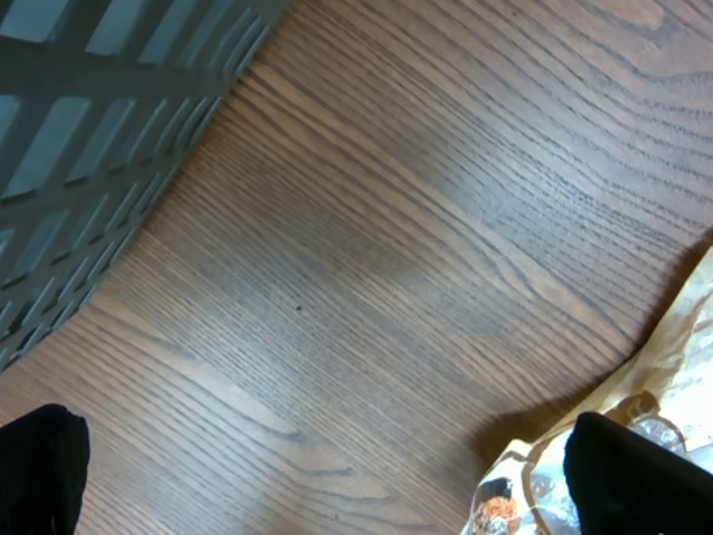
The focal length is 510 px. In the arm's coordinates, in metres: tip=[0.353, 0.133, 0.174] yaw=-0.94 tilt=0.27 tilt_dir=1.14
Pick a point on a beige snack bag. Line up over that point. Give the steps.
Beige snack bag: pixel (710, 393)
Where the gripper would land: (365, 246)
Error right in the image ≈ 0.164 m
Error up in the image ≈ -0.058 m
Image right, in the arm's axes = (cos(yaw), sin(yaw)) = (cos(-0.94), sin(-0.94)) = (0.590, -0.808)
Image up, in the arm's axes = (-sin(yaw), cos(yaw)) = (0.808, 0.590)
Move = error right × image right + error up × image up = 0.164 × (0.590, -0.808) + (-0.058) × (0.808, 0.590) = (0.050, -0.167) m
Target = tip + move = (0.353, 0.133) + (0.050, -0.167) = (0.403, -0.034) m
Length of the move = √(0.050² + (-0.167)²) = 0.174 m
Already lined up (within 0.02 m)? 0.174 ≥ 0.02, so no
